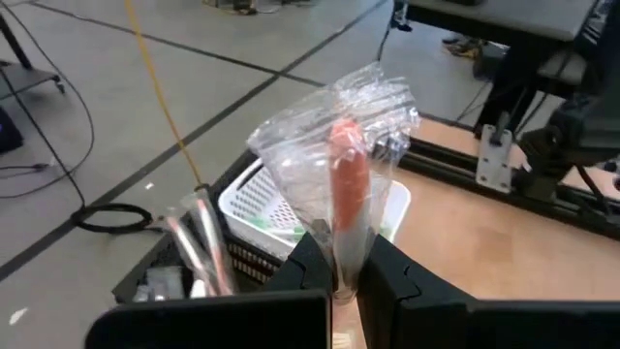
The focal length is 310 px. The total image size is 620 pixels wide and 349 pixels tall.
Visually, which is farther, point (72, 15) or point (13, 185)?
point (72, 15)

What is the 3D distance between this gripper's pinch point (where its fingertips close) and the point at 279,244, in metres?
0.222

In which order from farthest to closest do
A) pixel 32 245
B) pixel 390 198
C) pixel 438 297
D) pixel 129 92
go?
pixel 129 92 → pixel 32 245 → pixel 390 198 → pixel 438 297

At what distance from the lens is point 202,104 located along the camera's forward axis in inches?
89.98

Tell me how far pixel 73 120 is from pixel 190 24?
195.6cm

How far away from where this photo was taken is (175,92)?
2388 millimetres

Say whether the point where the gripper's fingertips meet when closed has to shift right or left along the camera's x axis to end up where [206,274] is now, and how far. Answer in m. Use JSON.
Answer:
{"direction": "left", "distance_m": 0.116}

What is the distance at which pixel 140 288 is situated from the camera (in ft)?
0.898

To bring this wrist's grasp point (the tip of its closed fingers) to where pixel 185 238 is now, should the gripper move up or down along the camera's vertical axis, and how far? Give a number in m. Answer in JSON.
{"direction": "down", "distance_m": 0.045}

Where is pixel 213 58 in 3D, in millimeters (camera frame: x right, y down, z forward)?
(-914, -1097, 2882)

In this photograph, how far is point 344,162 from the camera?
2.74 inches

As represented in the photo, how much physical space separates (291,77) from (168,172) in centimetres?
139.4

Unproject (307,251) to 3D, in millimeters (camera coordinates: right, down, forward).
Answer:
(-1, 19, 80)

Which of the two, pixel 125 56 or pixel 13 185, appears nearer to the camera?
pixel 13 185

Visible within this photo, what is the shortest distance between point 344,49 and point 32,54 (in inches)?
110.31

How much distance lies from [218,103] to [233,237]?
7.004 ft

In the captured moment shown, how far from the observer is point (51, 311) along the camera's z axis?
45.00 inches

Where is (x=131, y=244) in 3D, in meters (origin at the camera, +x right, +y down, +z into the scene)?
(-0.796, 0.294, 1.366)

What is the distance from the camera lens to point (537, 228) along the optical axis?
45.3 centimetres

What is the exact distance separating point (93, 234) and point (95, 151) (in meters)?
0.664

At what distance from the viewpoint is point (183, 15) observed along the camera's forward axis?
3678mm

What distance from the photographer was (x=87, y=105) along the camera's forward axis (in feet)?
7.206

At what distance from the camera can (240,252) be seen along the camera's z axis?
35.8 centimetres

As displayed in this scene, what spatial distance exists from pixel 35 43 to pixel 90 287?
2.622 m

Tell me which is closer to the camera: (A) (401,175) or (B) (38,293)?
(A) (401,175)

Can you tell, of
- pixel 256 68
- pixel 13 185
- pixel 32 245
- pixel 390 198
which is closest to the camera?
pixel 390 198

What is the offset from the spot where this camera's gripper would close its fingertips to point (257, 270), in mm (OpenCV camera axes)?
(-74, 88, 249)
